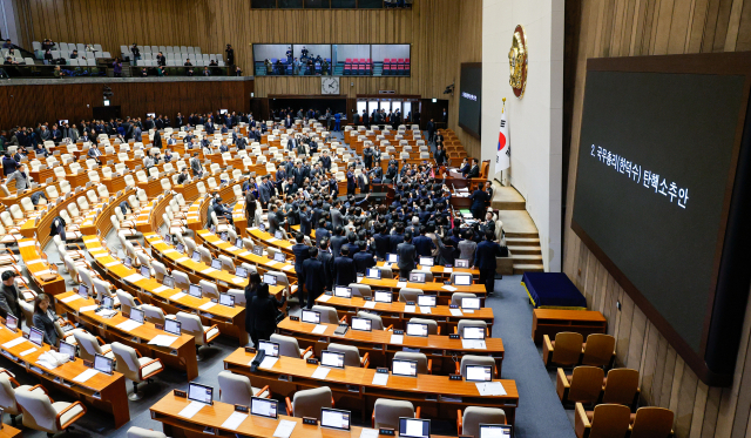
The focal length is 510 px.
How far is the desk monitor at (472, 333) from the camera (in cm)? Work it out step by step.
Edges: (462, 332), (485, 333)
Actual span ≈ 32.7 cm
Apparent span = sqrt((485 - 462)^2 + (333 - 332)^2) = 23 px
Distance = focal length * actual span / apparent span = 510 * 32.7 / 23 = 725.1 cm
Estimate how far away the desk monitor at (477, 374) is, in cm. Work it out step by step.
Edges: (465, 373), (492, 373)
Actual span ≈ 32.5 cm
Apparent span = 492 - 465 = 27 px
Distance = focal length * actual span / apparent span = 510 * 32.5 / 27 = 613.9 cm
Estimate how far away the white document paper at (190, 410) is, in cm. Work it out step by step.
Edges: (178, 414), (205, 404)
Actual span ≈ 32.4 cm
Apparent span = sqrt((205 - 178)^2 + (414 - 404)^2) = 29 px
Distance = focal length * actual span / apparent span = 510 * 32.4 / 29 = 569.8 cm
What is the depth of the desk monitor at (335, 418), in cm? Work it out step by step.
Edges: (320, 416), (350, 420)
Actual span ≈ 31.0 cm
Apparent span = sqrt((350 - 320)^2 + (420 - 416)^2) = 30 px
Distance = focal length * actual span / apparent span = 510 * 31.0 / 30 = 527.0 cm
